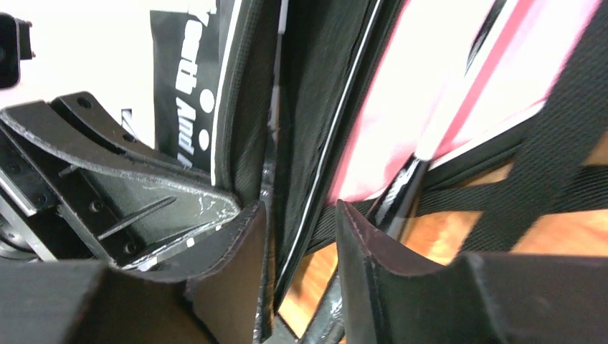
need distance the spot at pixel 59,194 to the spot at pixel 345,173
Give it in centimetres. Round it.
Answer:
approximately 15 centimetres
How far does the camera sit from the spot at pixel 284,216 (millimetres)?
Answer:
approximately 194 millimetres
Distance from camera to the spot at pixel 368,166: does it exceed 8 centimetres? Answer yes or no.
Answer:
yes
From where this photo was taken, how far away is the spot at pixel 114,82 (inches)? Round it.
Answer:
approximately 22 inches
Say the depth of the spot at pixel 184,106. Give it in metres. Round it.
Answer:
approximately 0.19 metres
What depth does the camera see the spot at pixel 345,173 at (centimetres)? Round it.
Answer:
approximately 17 centimetres
